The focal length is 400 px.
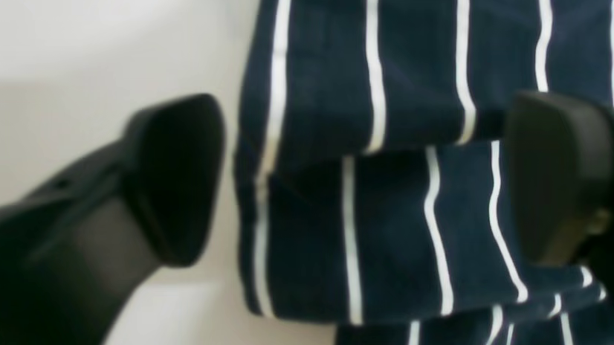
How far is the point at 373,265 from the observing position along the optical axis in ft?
0.471

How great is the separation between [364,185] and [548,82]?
74mm

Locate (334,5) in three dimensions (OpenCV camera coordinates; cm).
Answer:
(0.9, -5.7, 13.4)

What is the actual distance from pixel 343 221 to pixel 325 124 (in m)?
0.036

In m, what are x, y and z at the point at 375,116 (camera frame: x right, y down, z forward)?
(0.023, -0.018, 0.130)

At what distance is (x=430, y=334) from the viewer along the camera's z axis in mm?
152

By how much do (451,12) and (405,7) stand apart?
0.017 meters

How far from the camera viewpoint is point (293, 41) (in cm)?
13.3

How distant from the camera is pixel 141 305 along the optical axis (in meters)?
0.163

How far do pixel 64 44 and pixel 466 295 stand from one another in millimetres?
158

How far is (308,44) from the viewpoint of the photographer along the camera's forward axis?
0.133 m

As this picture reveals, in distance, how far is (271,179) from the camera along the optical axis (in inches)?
5.47

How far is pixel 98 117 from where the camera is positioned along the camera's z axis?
0.141 m

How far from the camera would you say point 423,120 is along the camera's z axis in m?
0.135

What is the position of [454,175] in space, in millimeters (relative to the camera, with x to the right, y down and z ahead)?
(55, 1, 144)

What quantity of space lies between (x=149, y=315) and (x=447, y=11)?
0.156 meters

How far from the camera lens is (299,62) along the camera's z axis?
0.434ft

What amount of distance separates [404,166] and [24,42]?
0.126 m
